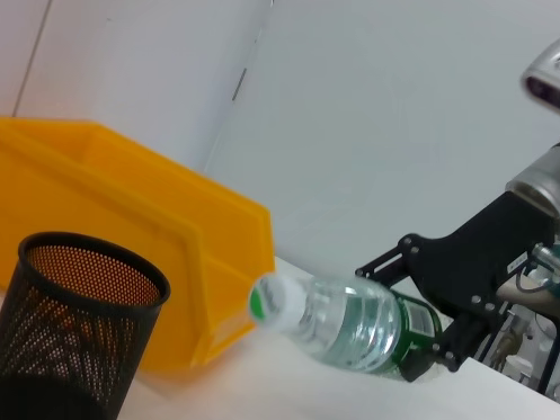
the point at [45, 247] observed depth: 37.9 centimeters
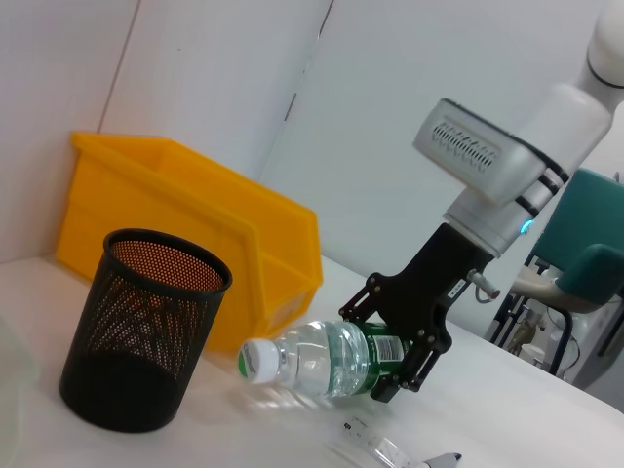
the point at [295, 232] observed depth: 57.4 centimeters
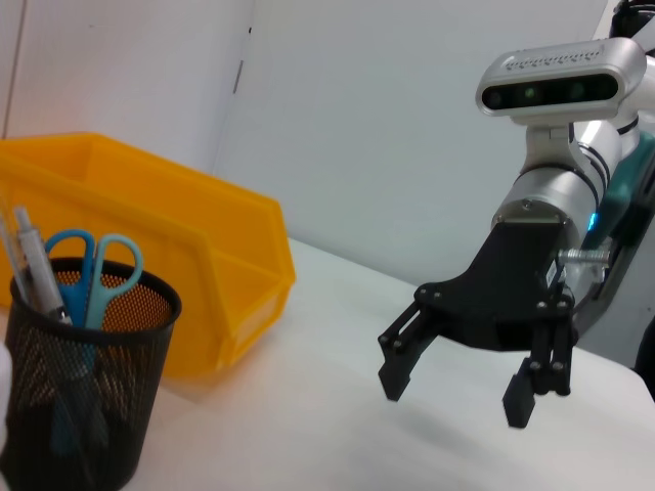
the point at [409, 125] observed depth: 78.7 centimeters
